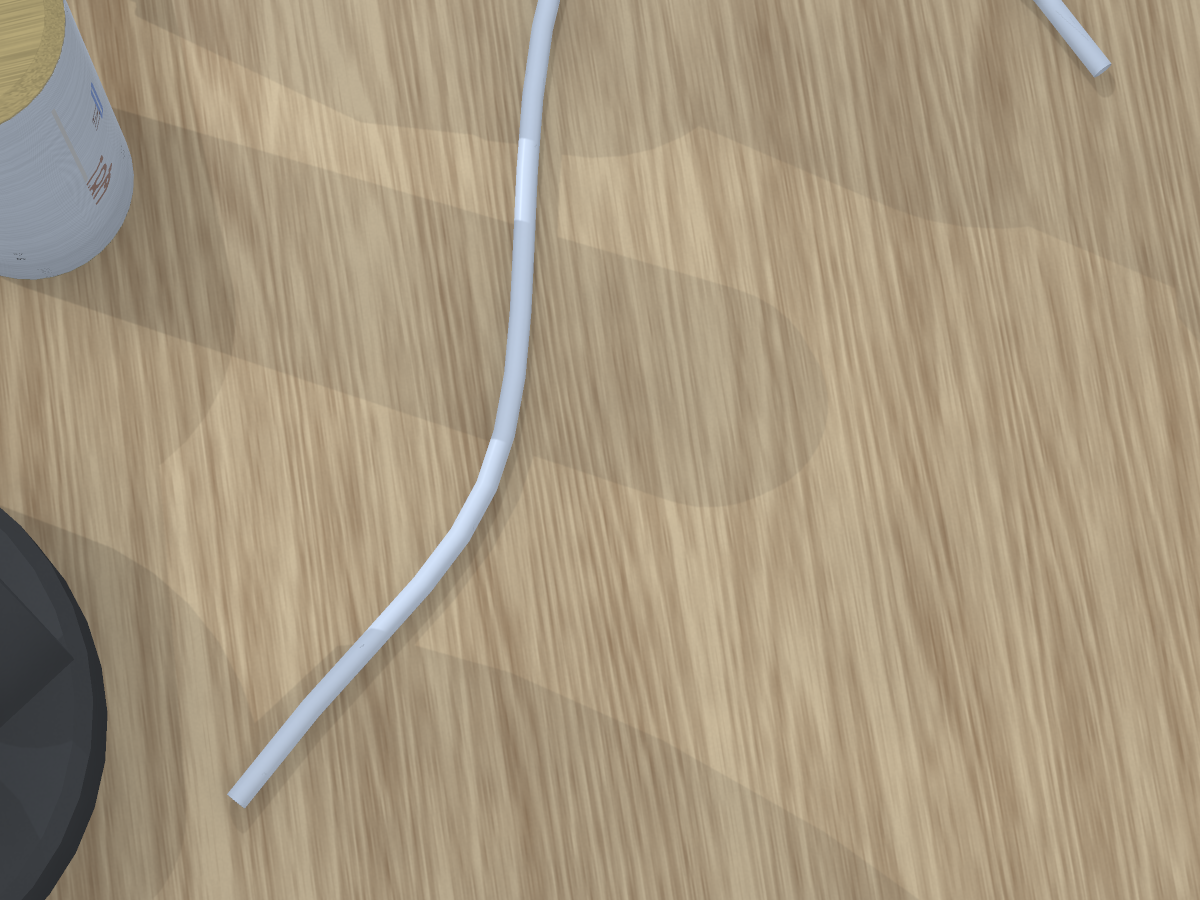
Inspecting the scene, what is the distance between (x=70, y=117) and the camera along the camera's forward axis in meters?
0.77

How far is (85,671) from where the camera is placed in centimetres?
80.6

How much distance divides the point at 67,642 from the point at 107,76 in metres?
0.16

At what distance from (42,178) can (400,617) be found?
14.7 cm

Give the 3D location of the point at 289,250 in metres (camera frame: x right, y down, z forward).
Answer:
(-0.082, -0.052, 0.862)

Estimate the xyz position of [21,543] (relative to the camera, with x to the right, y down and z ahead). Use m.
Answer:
(-0.143, 0.023, 0.811)

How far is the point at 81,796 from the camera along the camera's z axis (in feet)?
2.64

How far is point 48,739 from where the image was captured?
80.0 centimetres

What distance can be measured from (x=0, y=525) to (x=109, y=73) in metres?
0.13

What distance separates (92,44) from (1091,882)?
341 millimetres

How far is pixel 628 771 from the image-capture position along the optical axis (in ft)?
2.74

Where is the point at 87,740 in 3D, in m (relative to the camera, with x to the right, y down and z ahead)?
(-0.126, 0.071, 0.803)

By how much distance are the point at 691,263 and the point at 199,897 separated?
208 millimetres

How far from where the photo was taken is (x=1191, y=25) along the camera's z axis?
87.8 cm

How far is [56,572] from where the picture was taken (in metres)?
0.82

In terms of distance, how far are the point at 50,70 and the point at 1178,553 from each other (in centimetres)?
31.6

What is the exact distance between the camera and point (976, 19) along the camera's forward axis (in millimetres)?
878

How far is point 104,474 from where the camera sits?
0.85 meters
